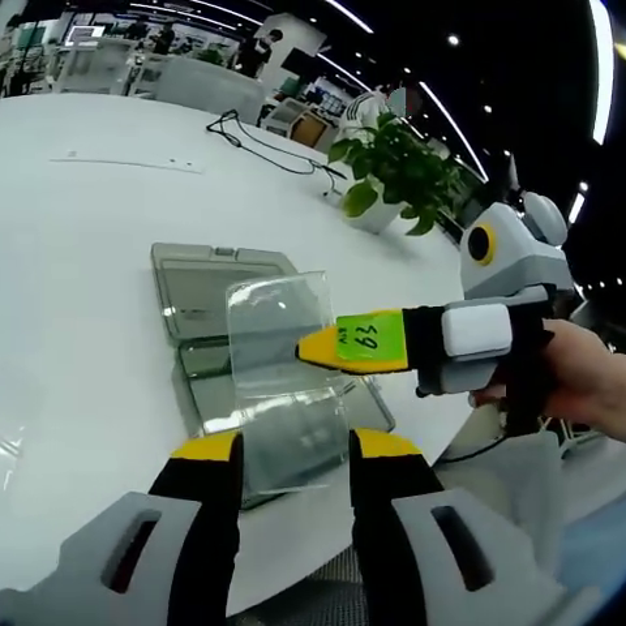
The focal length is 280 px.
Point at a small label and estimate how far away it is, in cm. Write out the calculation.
Pixel: (374, 335)
Endpoints: (338, 335), (403, 335)
Size in the image = 403 - 338 = 65 px
Physical size: about 2.9 cm
Distance = focal length * physical size / size in the image = 280 * 2.9 / 65 = 12.5 cm
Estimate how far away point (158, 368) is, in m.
0.203
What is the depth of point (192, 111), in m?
0.757
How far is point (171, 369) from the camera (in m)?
0.208
